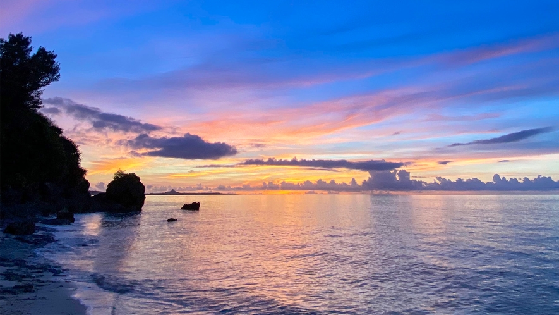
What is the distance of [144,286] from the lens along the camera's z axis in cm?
1797

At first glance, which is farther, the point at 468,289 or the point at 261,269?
the point at 261,269

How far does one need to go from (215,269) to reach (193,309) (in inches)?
342

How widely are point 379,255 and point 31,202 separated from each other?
54.4 meters

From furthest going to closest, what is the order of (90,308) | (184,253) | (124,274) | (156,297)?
(184,253) > (124,274) > (156,297) > (90,308)

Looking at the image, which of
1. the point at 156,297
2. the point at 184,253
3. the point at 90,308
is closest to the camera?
the point at 90,308

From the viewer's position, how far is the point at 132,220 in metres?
63.6

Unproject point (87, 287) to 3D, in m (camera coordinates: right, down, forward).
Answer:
(-9.19, 6.22, 16.73)

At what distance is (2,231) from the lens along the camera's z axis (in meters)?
28.8

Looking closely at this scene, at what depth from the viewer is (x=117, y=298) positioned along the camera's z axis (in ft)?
50.5

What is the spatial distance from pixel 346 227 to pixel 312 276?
35.0 metres

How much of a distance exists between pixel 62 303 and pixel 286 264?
15.0 meters

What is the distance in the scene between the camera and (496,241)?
1426 inches

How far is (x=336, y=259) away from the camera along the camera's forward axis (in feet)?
91.0

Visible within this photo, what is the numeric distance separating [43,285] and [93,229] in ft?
105

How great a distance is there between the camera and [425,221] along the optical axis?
64.2 meters

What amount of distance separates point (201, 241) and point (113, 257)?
12.2m

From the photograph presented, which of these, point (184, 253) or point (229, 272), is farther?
point (184, 253)

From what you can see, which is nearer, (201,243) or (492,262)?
(492,262)

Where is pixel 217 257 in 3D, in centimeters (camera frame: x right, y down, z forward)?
(-488, 789, 2755)

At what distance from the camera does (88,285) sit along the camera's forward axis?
56.3 ft

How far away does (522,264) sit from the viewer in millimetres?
25125

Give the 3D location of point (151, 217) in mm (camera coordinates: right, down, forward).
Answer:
(-26630, 12590, 72938)
